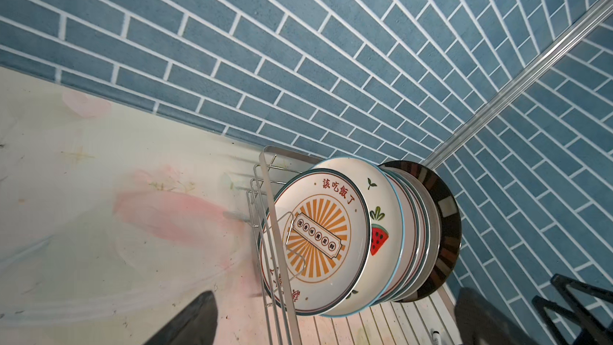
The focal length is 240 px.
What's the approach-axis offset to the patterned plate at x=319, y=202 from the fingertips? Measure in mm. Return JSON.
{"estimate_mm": 239}

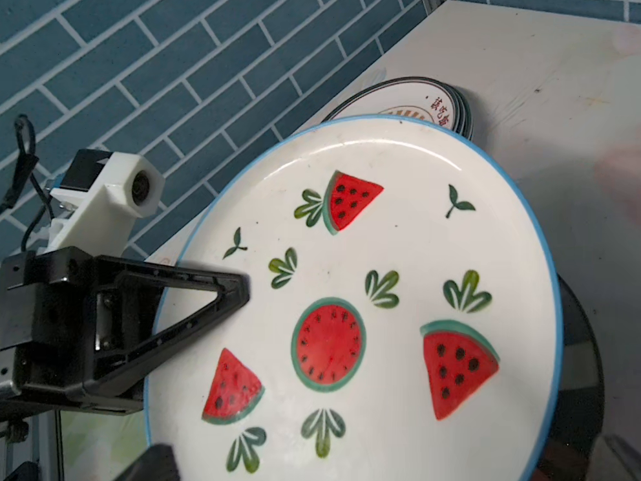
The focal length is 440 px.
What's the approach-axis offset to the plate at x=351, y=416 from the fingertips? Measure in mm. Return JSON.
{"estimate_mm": 68}

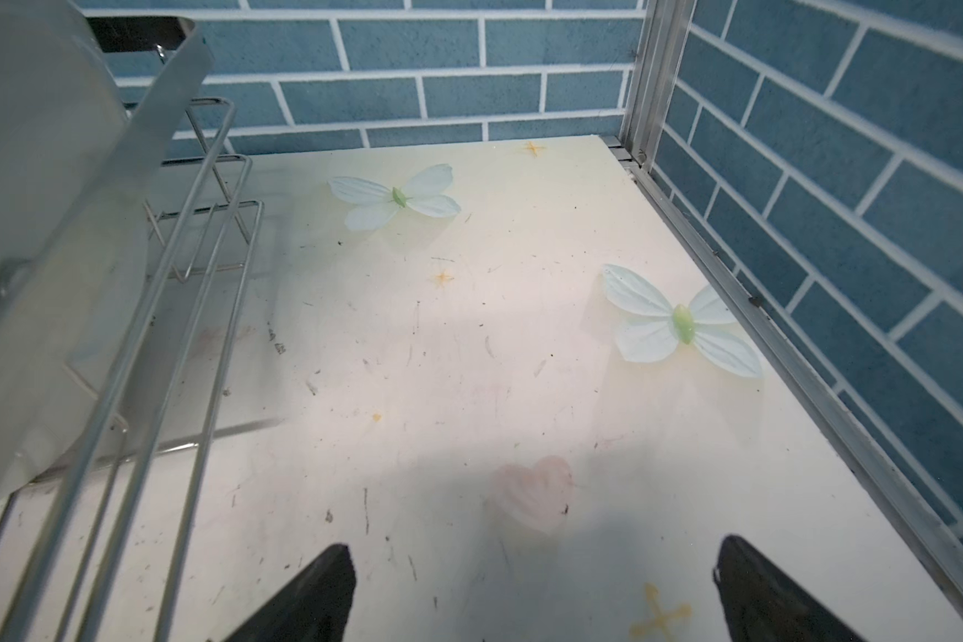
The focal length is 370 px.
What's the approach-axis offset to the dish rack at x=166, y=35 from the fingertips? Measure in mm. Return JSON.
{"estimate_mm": 187}

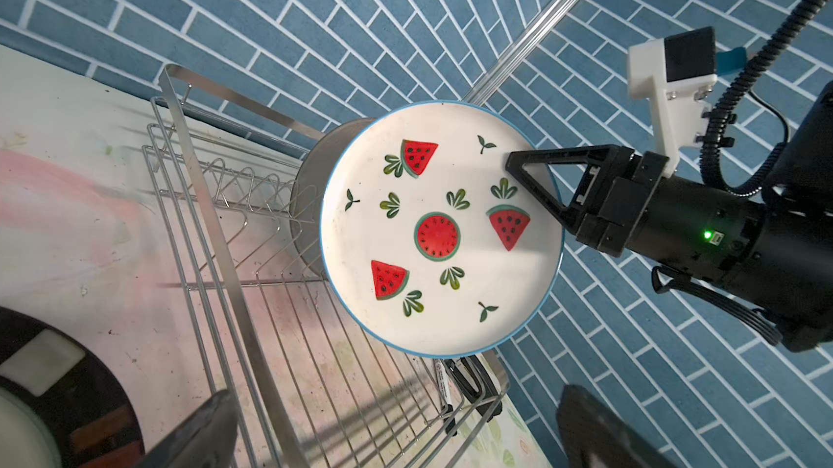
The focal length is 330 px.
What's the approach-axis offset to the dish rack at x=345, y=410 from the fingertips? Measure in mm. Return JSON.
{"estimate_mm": 161}

